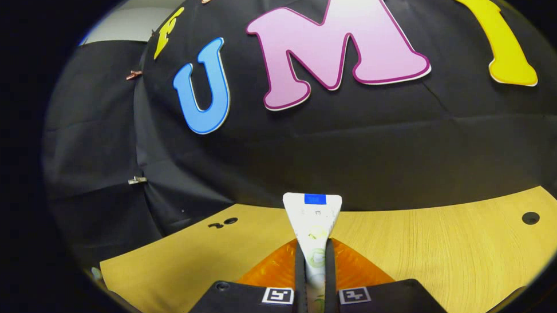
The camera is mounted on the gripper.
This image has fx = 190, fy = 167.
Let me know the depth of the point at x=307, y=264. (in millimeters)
104 mm.
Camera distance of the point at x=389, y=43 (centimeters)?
The depth is 22.6 cm.
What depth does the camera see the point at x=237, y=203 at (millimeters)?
The camera is 735 mm from the point at x=237, y=203.
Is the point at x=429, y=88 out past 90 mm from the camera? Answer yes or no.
Yes.
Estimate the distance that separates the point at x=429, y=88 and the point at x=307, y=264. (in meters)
About 0.346 m, straight-line.
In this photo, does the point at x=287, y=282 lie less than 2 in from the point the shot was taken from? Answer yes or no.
No.
